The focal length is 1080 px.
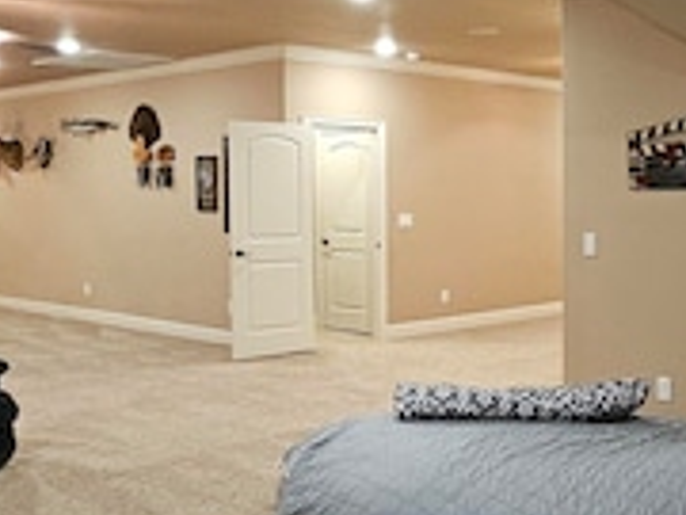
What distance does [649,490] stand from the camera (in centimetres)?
392

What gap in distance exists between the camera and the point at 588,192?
19.0 ft

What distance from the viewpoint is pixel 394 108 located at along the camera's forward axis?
940 centimetres

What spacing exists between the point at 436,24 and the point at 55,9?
8.02 ft

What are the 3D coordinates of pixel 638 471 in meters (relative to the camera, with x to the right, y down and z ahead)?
(1.14, 0.82, 4.02)

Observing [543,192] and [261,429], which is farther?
[543,192]

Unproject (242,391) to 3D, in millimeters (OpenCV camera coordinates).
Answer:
(-628, 890, 7460)

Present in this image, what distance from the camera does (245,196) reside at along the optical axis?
8.53 meters

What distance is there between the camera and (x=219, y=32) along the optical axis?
26.3 feet

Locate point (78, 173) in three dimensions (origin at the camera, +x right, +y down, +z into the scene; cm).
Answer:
(-261, -87, 1150)

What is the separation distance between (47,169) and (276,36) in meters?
4.66

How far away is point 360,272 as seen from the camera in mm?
10031

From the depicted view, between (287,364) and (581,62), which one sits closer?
(581,62)

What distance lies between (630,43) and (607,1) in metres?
0.27

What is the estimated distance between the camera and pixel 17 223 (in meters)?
12.6

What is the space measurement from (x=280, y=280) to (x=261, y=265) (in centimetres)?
24

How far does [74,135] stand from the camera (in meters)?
11.5

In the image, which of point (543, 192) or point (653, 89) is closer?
point (653, 89)

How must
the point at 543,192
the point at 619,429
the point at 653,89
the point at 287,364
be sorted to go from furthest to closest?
1. the point at 543,192
2. the point at 287,364
3. the point at 653,89
4. the point at 619,429

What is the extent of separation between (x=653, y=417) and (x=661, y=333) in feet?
2.08

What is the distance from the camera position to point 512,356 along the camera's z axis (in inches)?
333

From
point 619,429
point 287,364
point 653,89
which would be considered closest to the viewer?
point 619,429

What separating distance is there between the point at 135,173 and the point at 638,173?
244 inches
